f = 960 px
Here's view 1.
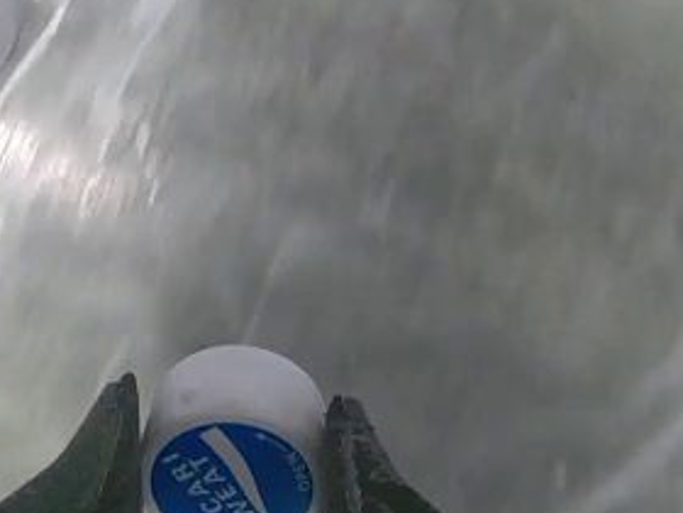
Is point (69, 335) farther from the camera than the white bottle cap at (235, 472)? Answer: yep
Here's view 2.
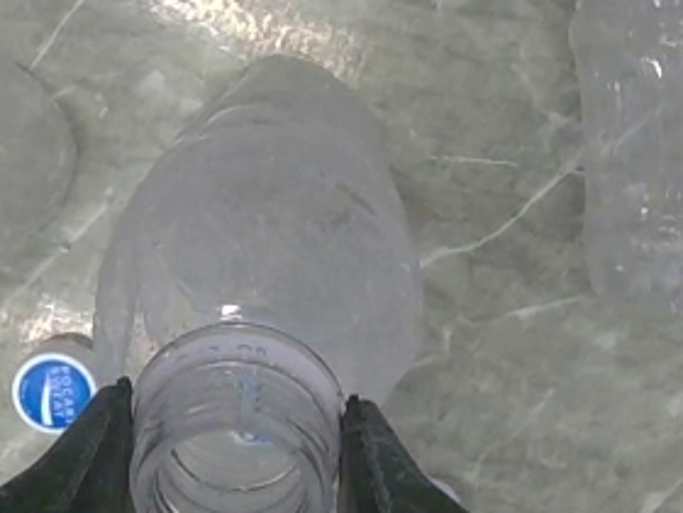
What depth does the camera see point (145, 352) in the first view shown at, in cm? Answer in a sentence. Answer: The range from the camera to point (145, 352) in the first view shown is 17.1 centimetres.
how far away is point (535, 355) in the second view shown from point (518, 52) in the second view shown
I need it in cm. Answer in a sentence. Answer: Point (535, 355) in the second view shown lies at a distance from point (518, 52) in the second view shown of about 10.5 centimetres.
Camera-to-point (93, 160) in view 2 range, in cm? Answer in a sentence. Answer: The z-distance from the camera to point (93, 160) in view 2 is 32.0 centimetres.
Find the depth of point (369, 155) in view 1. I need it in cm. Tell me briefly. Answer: Point (369, 155) in view 1 sits 16.3 centimetres from the camera.
